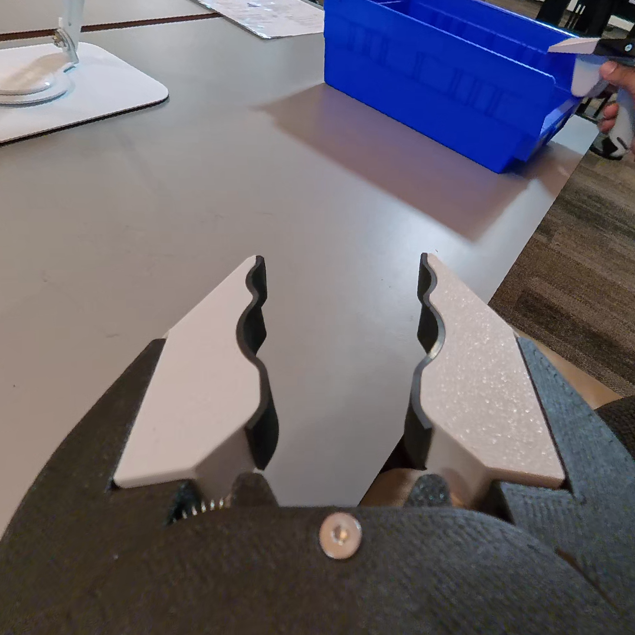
1. Who's farther from the camera here, the bare grey table located at (200, 218) or the spot at pixel (90, 127)?
the spot at pixel (90, 127)
2. Any idea how far the spot at pixel (189, 258) is from the bare grey table located at (200, 218)? No need to be exact.
about 4 centimetres
3. i need the depth for the spot at pixel (621, 477)
No need to be exact.
about 6 centimetres
4. Depth to the spot at pixel (449, 110), please. No need to be exact.
about 36 centimetres
5. Would the spot at pixel (188, 48) be farther from the viewpoint than the spot at pixel (365, 294)?
yep
6. Where along the depth axis is the spot at pixel (189, 258), counting from the camera? No need to be exact.
about 25 centimetres
7. For this image, determine the depth of the spot at pixel (511, 79). No need to be exact.
about 30 centimetres
